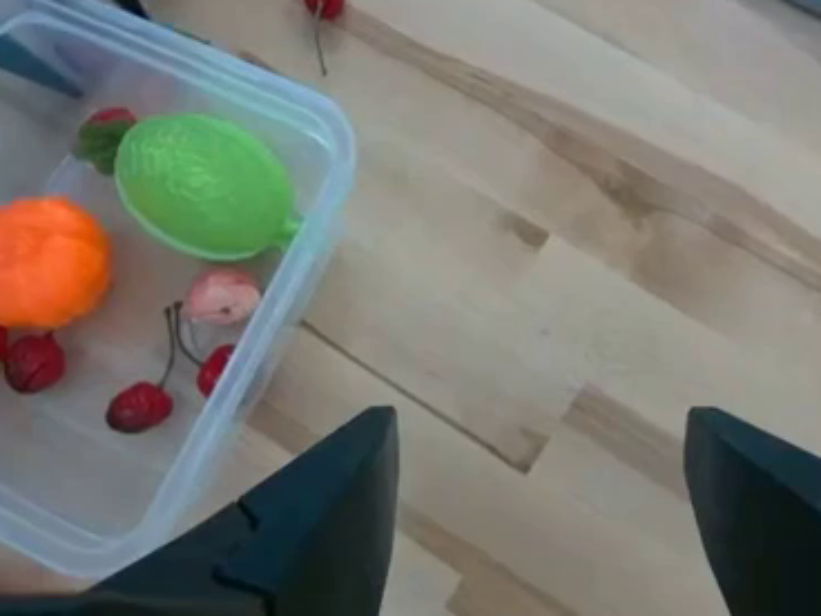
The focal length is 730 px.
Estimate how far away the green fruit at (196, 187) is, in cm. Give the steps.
Physical size ≈ 6.6 cm
Endpoints: (117, 187), (293, 187)
Size in pixels = 293 - 117 = 176 px
Depth = focal length × physical size / size in pixels = 730 × 6.6 / 176 = 27.4 cm
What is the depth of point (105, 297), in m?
0.30
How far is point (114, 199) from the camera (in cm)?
31.1
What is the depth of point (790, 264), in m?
0.29
